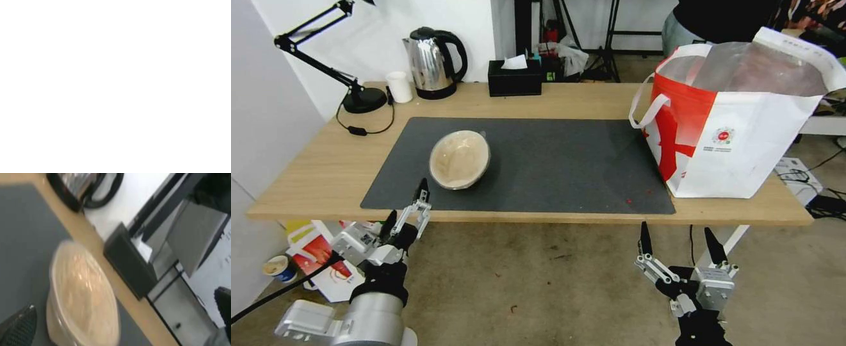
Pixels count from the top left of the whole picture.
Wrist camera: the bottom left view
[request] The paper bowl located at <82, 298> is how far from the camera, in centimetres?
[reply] About 40.8 centimetres from the camera.
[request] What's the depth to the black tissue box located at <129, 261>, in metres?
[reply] Estimated at 0.771 metres.
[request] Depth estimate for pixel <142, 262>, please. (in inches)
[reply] Its depth is about 30.5 inches.
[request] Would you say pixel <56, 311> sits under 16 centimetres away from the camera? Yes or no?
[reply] no
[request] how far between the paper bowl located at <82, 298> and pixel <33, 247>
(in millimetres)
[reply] Roughly 123 millimetres in a straight line.
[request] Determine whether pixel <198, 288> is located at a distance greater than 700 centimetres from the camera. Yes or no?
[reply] no
